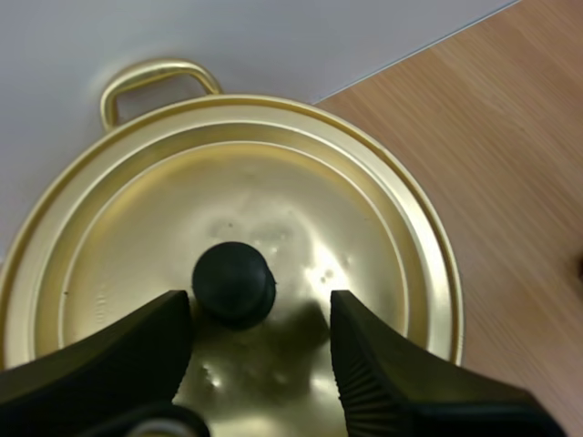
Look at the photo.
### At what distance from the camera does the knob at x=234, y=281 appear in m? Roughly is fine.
0.10

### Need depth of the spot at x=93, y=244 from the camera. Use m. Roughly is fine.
0.13

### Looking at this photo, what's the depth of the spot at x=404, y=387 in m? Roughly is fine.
0.06

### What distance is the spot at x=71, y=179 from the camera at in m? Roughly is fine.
0.13

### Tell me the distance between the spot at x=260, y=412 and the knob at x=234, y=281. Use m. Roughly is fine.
0.05

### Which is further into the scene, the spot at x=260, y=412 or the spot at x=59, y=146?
spot at x=59, y=146

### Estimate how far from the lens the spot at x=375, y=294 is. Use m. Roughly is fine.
0.13

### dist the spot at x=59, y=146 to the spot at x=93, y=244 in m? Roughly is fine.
0.06

